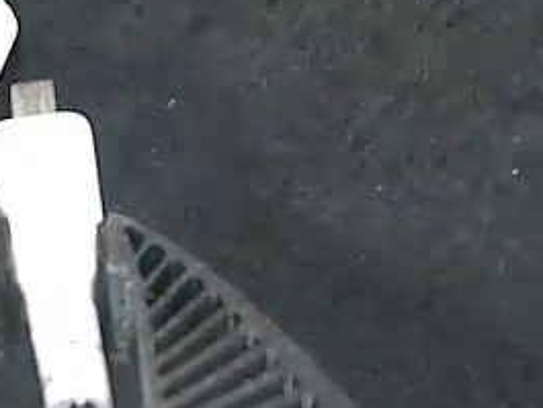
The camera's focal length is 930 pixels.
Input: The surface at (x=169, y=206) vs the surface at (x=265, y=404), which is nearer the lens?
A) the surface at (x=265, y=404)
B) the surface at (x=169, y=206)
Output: A
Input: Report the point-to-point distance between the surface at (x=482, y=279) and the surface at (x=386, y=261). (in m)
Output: 0.017 meters
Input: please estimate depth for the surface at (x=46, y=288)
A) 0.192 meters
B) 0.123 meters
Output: B
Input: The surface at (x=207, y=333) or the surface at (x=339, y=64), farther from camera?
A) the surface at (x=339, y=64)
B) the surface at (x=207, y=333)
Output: A
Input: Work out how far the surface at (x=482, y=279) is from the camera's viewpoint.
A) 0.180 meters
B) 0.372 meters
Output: A
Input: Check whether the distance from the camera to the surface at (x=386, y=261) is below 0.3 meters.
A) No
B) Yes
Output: B
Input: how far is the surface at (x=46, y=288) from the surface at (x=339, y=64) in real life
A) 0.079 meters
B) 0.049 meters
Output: A
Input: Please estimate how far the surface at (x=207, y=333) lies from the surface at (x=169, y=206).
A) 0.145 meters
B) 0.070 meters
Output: B
